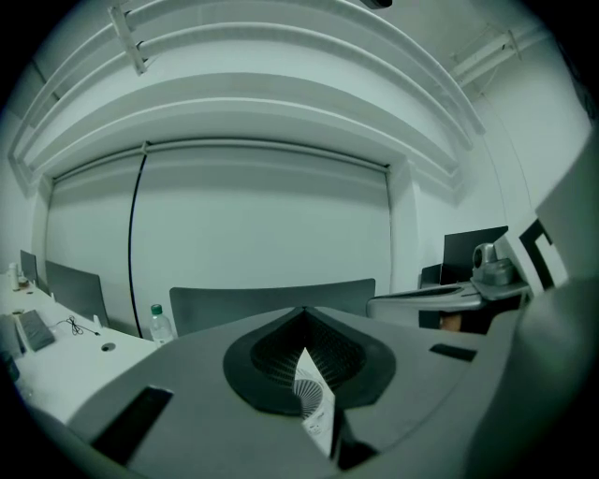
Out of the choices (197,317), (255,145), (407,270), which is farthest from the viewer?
(407,270)

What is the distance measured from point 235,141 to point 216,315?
873 millimetres

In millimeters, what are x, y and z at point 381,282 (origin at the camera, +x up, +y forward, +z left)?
(-313, 910, -570)

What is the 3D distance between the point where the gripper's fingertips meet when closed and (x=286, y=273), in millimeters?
653

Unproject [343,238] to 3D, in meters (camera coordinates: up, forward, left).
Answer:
(0.002, 0.847, -0.254)

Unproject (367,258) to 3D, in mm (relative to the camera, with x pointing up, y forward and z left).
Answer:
(-135, 886, -437)

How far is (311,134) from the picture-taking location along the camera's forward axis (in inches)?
28.36

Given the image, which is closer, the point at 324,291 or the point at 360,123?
the point at 324,291

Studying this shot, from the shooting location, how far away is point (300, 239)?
775 millimetres

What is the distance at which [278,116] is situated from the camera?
1.909ft

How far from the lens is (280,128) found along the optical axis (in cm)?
67.1

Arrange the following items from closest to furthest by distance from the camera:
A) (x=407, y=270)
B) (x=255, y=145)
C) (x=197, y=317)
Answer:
(x=197, y=317), (x=255, y=145), (x=407, y=270)

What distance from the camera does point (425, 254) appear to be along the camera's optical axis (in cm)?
78.1

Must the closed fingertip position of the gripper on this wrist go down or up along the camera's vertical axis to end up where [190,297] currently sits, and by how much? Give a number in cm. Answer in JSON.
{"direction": "down", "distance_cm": 14.4}

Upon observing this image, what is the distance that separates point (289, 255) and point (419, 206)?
93.1cm

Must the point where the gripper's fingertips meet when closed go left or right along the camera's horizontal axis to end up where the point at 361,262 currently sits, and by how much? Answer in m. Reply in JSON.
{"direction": "right", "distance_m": 0.383}

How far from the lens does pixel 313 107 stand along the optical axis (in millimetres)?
654

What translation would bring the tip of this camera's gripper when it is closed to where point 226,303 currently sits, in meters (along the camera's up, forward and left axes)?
(-0.162, 0.300, 0.256)

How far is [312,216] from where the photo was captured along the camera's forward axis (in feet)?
2.633

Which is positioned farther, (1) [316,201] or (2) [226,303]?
(1) [316,201]

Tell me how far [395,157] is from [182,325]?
151.7 centimetres

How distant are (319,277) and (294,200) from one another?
0.460 metres

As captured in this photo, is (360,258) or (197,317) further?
(360,258)

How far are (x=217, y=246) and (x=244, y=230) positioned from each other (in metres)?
0.163

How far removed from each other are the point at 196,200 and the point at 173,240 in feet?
0.806

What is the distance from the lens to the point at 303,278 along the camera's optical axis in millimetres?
764

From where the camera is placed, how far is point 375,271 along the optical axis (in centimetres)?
89.9
